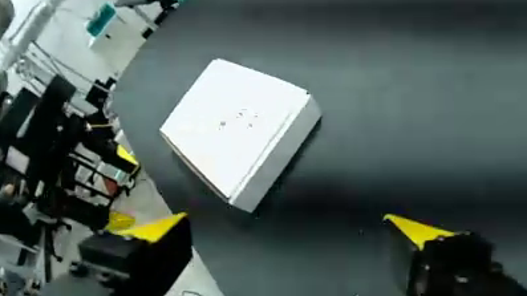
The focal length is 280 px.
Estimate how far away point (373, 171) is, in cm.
26.0
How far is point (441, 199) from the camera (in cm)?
21.2
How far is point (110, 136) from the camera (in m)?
1.563
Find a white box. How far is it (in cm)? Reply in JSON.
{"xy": [240, 124], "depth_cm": 32.2}
